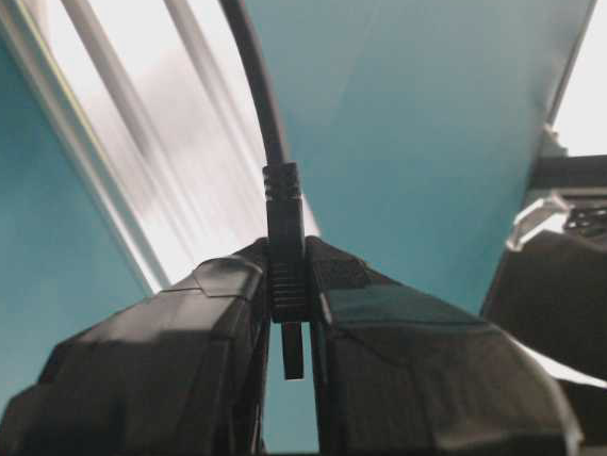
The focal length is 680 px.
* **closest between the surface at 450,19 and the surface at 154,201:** The surface at 154,201.
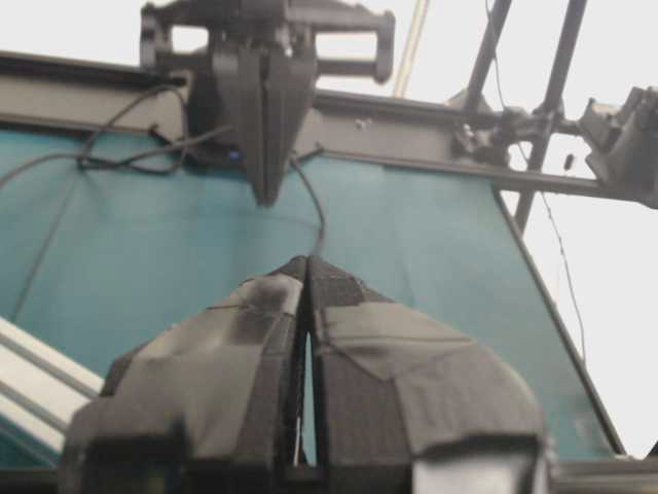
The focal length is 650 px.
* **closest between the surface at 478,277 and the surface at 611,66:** The surface at 478,277.
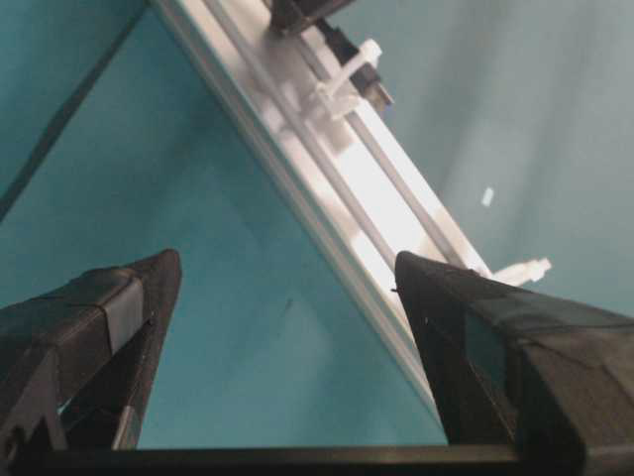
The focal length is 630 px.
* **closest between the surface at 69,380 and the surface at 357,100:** The surface at 69,380.
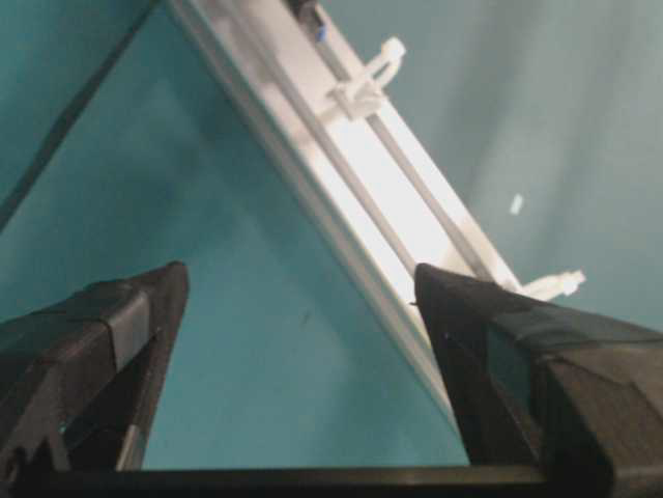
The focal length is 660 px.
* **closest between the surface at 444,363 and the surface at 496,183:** The surface at 444,363.
